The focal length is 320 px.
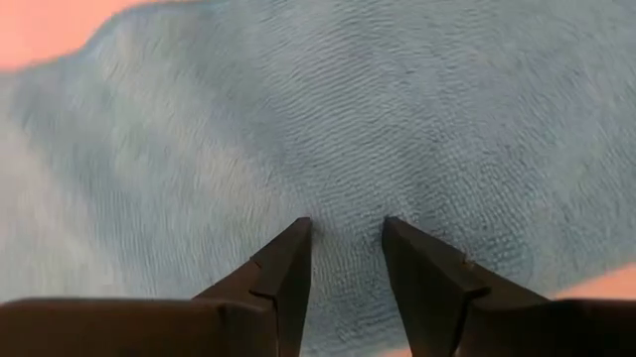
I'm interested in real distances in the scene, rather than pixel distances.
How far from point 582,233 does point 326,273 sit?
0.272ft

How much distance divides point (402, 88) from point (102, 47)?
0.420ft

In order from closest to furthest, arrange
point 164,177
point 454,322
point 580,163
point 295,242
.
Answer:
point 454,322, point 295,242, point 580,163, point 164,177

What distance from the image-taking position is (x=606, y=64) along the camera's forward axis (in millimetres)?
107

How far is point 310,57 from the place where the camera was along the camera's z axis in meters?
0.122

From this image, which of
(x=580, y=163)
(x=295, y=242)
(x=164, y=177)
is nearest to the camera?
(x=295, y=242)

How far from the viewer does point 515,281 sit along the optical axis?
0.103 meters

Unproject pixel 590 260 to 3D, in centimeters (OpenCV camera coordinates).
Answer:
(8.4, 2.5, 9.9)

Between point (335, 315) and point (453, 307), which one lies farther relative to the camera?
point (335, 315)

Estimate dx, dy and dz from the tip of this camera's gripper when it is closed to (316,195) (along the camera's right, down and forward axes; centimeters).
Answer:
(-1.2, -1.4, 0.3)

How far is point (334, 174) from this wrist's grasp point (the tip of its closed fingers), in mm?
22

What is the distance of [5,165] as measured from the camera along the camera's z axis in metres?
0.141

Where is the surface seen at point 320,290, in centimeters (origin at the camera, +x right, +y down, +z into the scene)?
(0.0, 3.7, 11.0)

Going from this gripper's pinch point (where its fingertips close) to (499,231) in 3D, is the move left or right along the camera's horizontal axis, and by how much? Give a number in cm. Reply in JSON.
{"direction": "right", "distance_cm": 4.8}

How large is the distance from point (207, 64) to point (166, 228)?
0.068 meters

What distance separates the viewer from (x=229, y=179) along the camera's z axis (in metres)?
0.120

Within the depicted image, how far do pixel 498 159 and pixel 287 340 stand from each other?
0.087m

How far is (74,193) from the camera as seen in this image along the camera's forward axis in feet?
0.447

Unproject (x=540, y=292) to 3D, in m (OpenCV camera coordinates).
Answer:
(0.070, 0.035, 0.101)

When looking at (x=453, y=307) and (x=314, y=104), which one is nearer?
(x=453, y=307)

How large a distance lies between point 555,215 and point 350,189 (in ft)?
0.218

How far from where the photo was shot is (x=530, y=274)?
4.01 inches

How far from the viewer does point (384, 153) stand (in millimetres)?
111

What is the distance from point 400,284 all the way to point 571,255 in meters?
0.057

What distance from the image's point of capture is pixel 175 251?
0.416 feet

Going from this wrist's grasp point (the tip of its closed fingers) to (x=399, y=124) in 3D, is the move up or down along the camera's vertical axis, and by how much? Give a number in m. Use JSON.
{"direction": "up", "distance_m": 0.039}

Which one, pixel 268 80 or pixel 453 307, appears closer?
pixel 453 307
